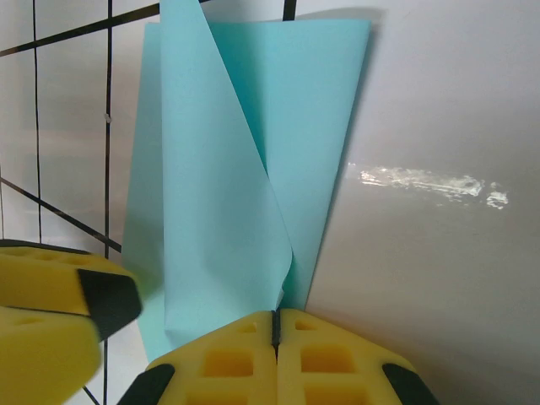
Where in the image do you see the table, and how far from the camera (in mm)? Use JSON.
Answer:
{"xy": [439, 278], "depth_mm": 68}

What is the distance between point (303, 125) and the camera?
0.08 m

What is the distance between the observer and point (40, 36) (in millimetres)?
199

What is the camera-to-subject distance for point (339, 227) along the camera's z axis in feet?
0.27

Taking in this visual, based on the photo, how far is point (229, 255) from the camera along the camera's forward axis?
10.0 centimetres

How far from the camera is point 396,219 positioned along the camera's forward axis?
0.239ft

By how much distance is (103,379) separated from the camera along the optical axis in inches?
7.13

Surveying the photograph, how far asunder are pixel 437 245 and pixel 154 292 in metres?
0.11

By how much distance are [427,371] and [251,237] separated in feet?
0.17

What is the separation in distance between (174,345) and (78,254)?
5.6 cm

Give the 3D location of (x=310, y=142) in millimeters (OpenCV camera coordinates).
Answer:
(10, -16, 83)

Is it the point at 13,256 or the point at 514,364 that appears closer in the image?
the point at 514,364

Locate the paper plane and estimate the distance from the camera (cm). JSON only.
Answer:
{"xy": [228, 186], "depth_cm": 9.5}

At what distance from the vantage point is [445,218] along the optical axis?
66 millimetres

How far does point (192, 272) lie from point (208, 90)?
5.6 centimetres

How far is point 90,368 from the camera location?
0.277 feet

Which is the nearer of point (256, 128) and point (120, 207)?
point (256, 128)

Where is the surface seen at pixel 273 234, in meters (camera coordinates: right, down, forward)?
(0.001, 0.008, 0.091)
